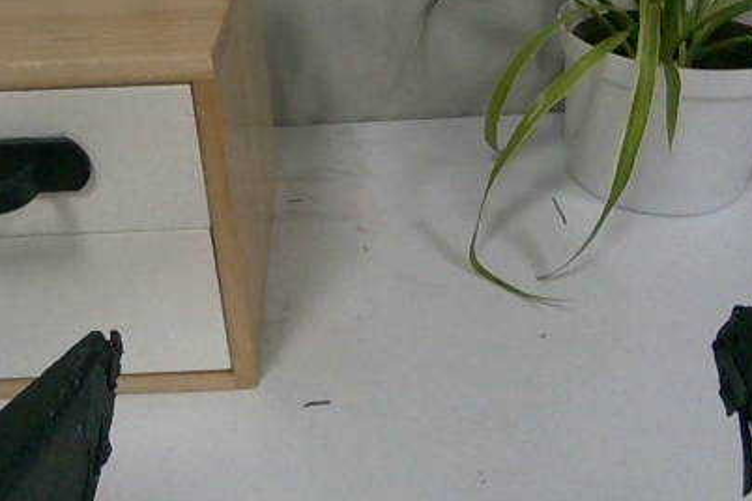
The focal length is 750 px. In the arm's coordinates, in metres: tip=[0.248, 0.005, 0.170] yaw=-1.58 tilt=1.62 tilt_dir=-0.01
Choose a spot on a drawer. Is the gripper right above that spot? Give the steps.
Drawer: at (141, 129)
Spot straight below the gripper: below the picture
Gap right in the picture ~ -0.097 m
Gap up in the picture ~ 0.235 m
Picture right, in the arm's axes = (cos(yaw), sin(yaw)) = (cos(-1.58), sin(-1.58)) = (-0.009, -1.000)
Picture up, in the arm's axes = (-sin(yaw), cos(yaw)) = (1.000, -0.009)
Move = gap right * picture right + gap up * picture up = -0.097 * (-0.009, -1.000) + 0.235 * (1.000, -0.009) = (0.236, 0.095) m
Goal = tip + move = (0.248, 0.005) + (0.236, 0.095) = (0.484, 0.100) m
Distance to move = sqrt(0.236**2 + 0.095**2) = 0.254 m
Lined up (within 0.02 m)? 0.254 >= 0.02, so no
